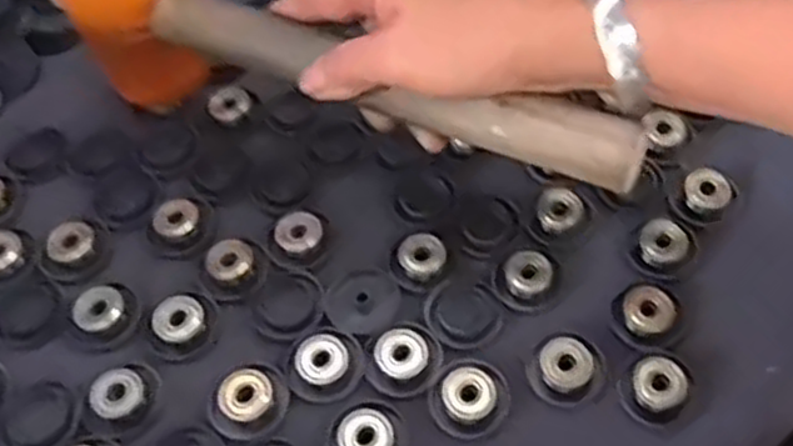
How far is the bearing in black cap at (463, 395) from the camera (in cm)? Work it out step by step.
Opposite edges: (427, 400), (509, 400)
Physical span: about 3.5 cm
Span in the image = 509 - 427 = 82 px
Focal length: about 900 px
Distance from the camera = focal length * physical span / span in the image = 900 * 3.5 / 82 = 38.4 cm
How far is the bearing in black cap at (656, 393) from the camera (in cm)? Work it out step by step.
Opposite edges: (621, 386), (692, 386)
Physical span: about 3.0 cm
Span in the image = 692 - 621 = 71 px
Distance from the camera = focal length * physical span / span in the image = 900 * 3.0 / 71 = 38.0 cm
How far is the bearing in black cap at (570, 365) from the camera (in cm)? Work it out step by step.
Opposite edges: (528, 370), (602, 370)
Physical span: about 3.2 cm
Span in the image = 602 - 528 = 74 px
Distance from the camera = focal length * physical span / span in the image = 900 * 3.2 / 74 = 38.9 cm
